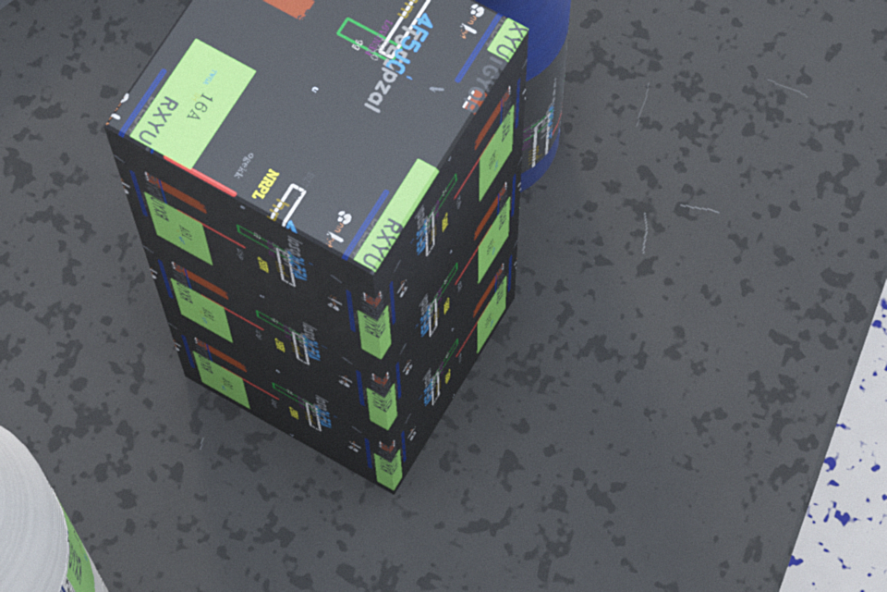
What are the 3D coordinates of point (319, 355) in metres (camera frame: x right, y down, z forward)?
(-0.032, 0.015, 0.670)

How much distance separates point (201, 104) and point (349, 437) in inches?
6.12

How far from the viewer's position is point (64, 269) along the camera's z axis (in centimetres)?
78.4

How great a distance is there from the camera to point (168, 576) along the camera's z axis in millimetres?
752

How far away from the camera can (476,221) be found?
0.67 m

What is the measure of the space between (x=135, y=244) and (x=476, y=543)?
138mm

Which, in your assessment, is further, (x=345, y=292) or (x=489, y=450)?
(x=489, y=450)

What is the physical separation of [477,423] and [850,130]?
5.79 inches

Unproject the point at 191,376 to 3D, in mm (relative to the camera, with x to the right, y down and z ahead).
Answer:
(-74, 24, 768)

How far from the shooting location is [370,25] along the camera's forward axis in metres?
0.61

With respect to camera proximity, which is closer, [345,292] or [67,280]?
[345,292]

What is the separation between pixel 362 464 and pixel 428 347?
2.71 inches

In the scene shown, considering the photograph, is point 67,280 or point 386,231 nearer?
point 386,231

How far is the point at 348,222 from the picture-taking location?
0.59 metres

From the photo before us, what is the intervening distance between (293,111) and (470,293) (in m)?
0.12

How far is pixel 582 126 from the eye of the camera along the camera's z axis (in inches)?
31.45

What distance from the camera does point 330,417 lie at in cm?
72.0

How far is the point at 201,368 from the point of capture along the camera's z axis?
0.75 m

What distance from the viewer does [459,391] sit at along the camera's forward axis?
0.77 meters

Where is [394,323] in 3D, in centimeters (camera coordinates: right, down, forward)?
(-1.2, 0.7, 63.4)

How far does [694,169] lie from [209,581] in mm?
192
